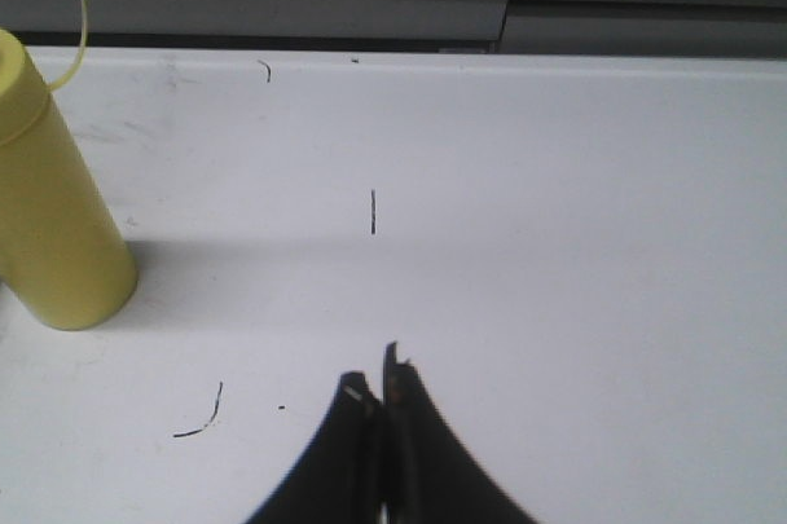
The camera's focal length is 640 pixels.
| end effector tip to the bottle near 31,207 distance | 0.231 m |
